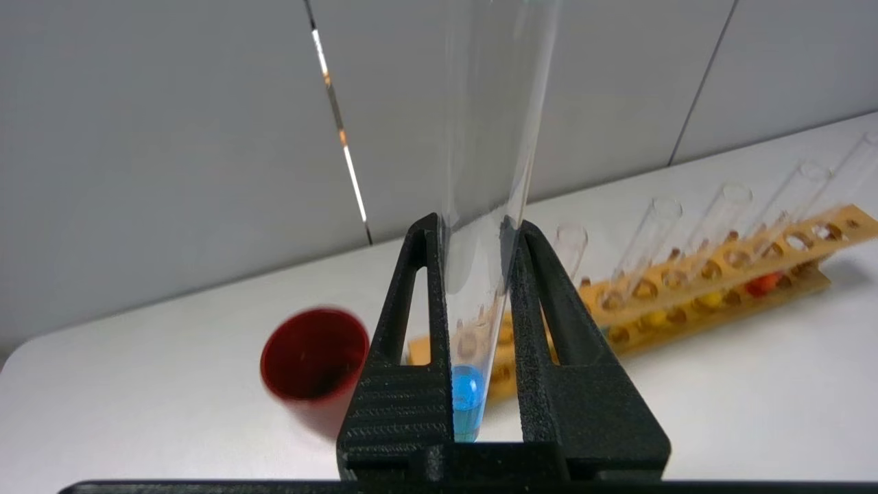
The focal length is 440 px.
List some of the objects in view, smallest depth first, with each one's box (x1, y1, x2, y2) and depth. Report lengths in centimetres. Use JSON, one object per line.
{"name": "wooden test tube rack", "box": [408, 205, 878, 401], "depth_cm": 35.6}
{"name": "red cup", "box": [261, 307, 369, 437], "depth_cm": 38.9}

